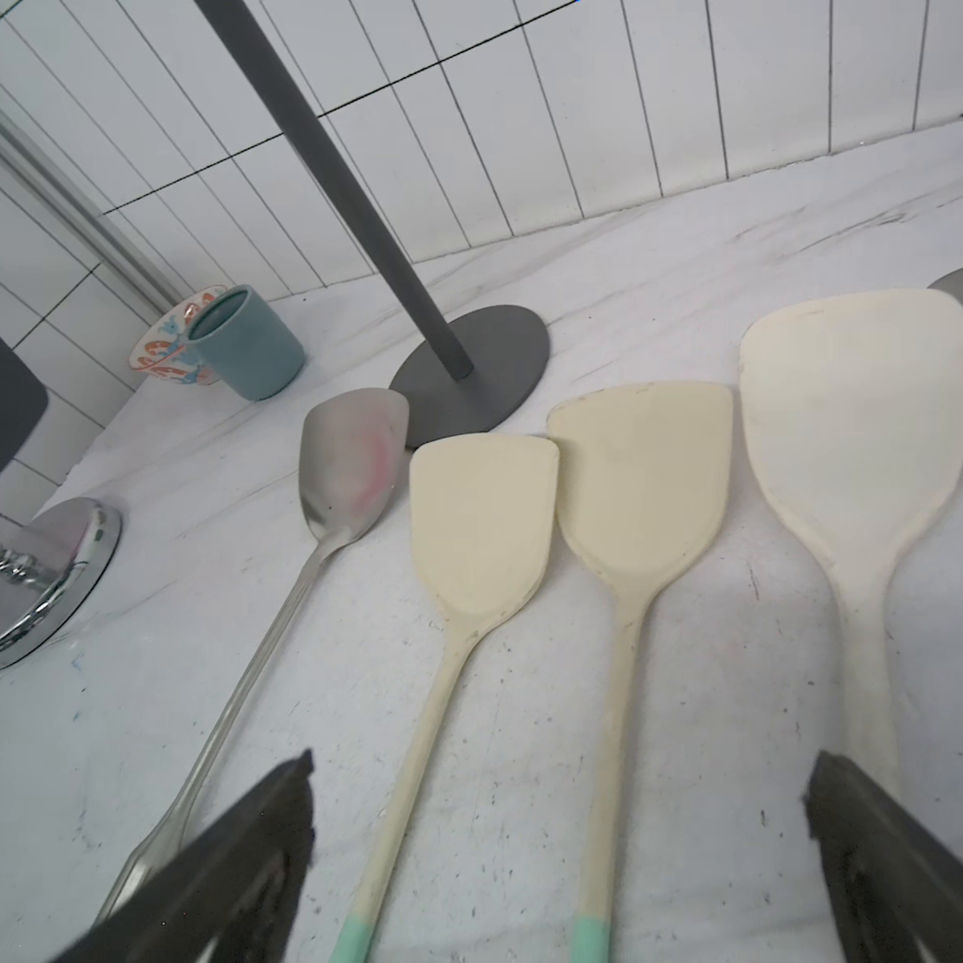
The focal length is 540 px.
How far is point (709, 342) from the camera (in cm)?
33.9
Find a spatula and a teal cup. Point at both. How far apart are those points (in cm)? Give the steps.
Spatula: at (857, 366), depth ≈ 24.0 cm
Teal cup: at (241, 339), depth ≈ 47.0 cm
Offset across the image ≈ 41.5 cm
Depth offset = 47.0 - 24.0 = 23.0 cm
Total distance = √(offset across the image² + depth offset²) = √(41.5² + 23.0²) = 47.4 cm
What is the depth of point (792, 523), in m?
0.24
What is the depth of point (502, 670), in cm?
26.4
